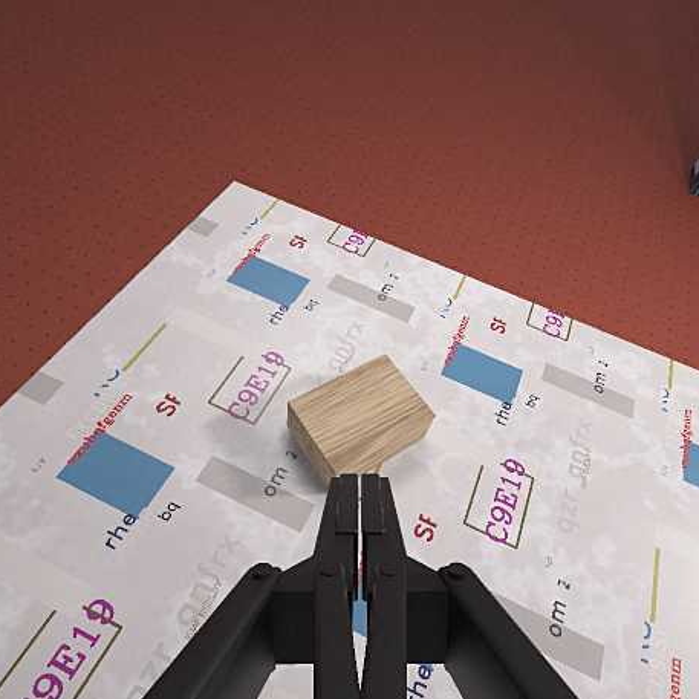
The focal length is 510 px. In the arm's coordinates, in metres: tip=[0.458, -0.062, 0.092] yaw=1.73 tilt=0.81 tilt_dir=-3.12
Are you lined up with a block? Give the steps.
Block: at (358, 419)
Spot straight below the gripper: (332, 570)
Offset right in the picture ≈ 0.009 m
Offset up in the picture ≈ 0.070 m
Picture right, in the arm's axes = (cos(yaw), sin(yaw)) = (cos(1.73), sin(1.73)) = (-0.159, 0.987)
Picture up, in the arm's axes = (-sin(yaw), cos(yaw)) = (-0.987, -0.159)
Move = offset right × picture right + offset up × picture up = 0.009 × (-0.159, 0.987) + 0.070 × (-0.987, -0.159) = (-0.071, -0.002) m
New position = tip + move = (0.458, -0.062) + (-0.071, -0.002) = (0.387, -0.064) m
Length of the move = √((-0.071)² + (-0.002)²) = 0.071 m
Lined up (within 0.02 m)? 0.071 ≥ 0.02, so no
